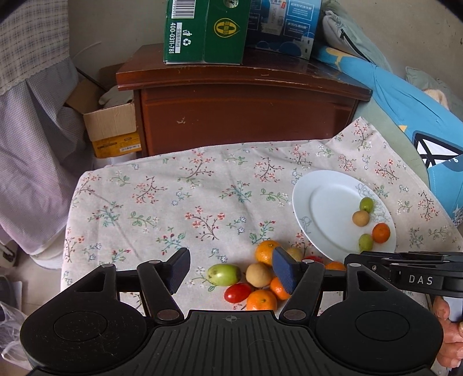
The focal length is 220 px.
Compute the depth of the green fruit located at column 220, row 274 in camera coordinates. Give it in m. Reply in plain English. The green fruit located at column 220, row 274 appears at a camera distance of 0.223 meters.
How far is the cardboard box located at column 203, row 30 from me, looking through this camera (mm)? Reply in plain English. Along the camera's viewing axis, the cardboard box located at column 203, row 30 is 226 millimeters out.
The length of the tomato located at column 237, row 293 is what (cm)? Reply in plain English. The true length of the tomato located at column 237, row 293, not its pixel size, is 3.1 centimeters.
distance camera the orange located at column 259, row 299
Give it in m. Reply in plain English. Measured from the camera, the orange located at column 259, row 299 is 0.207 meters away.
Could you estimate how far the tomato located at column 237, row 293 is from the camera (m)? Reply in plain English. The estimated depth of the tomato located at column 237, row 293 from the camera is 0.218 meters.
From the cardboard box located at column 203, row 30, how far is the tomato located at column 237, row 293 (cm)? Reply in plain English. The cardboard box located at column 203, row 30 and the tomato located at column 237, row 293 sit about 33.4 centimeters from each other.
